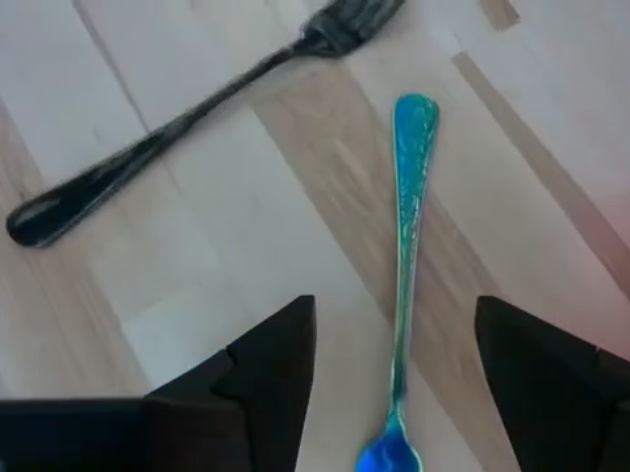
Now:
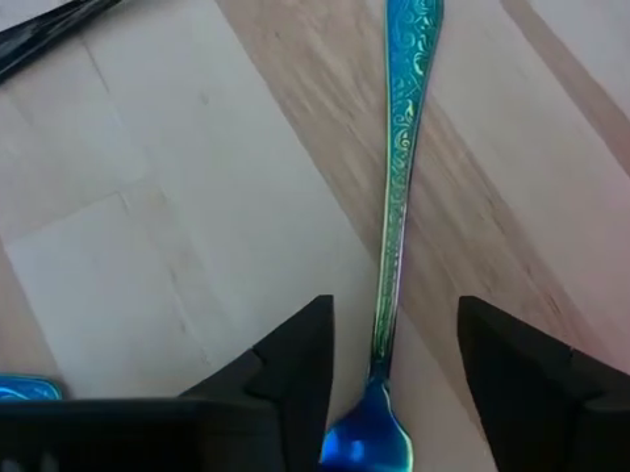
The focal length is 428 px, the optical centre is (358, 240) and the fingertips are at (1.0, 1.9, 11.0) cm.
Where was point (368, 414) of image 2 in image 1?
[388, 438]
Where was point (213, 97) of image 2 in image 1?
[263, 200]
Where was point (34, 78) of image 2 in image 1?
[131, 192]
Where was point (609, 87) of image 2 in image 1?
[573, 172]
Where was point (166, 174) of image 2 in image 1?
[232, 264]
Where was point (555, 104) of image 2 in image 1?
[530, 190]
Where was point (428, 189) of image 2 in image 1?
[429, 267]
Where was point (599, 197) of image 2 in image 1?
[563, 265]
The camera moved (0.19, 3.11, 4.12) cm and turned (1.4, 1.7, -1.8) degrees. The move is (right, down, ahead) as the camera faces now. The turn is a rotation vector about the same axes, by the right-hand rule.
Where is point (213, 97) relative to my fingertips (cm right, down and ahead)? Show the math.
Match in image 1: (263, 200)
Lens distortion: small
Without the rotation = (263, 200) rotated by (-1.4, -1.7, 1.8) degrees = (251, 207)
Shift in y = 207 - 97 = 110 px
Pixels from centre = 207 - 240 = -33 px
Depth = (focal length × move down - pixels from centre × move ahead) / shift = (428 × 3.11 - (-33) × 4.12) / 110 = (1331.08 - (-135.96)) / 110 = 1467.04 / 110 = 13.3 cm
Right of the camera = (x - centre x) × depth / focal length = (213 - 358) × 13.3 / 428 = -4.5 cm
Down from the camera = (y - centre y) × depth / focal length = (97 - 240) × 13.3 / 428 = -4.4 cm
From the fingertips = (right, down, depth) - fingertips = (-4.5, -4.4, 13.3) - (1.0, 1.9, 11.0) = (-5.5, -6.3, 2.3) cm
Between the fingers? no
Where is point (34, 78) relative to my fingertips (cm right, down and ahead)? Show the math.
Match in image 1: (131, 192)
Lens distortion: small
Without the rotation = (131, 192) rotated by (-1.4, -1.7, 1.8) degrees = (117, 194)
Shift in y = 194 - 78 = 116 px
Pixels from centre = 194 - 240 = -46 px
Depth = (focal length × move down - pixels from centre × move ahead) / shift = (428 × 3.11 - (-46) × 4.12) / 116 = (1331.08 - (-189.52)) / 116 = 1520.6 / 116 = 13.1 cm
Right of the camera ≈ -10.1 cm
Down from the camera ≈ -5.1 cm
From the fingertips = (right, down, depth) - fingertips = (-10.1, -5.1, 13.1) - (1.0, 1.9, 11.0) = (-11.1, -7.0, 2.1) cm
Between the fingers? no
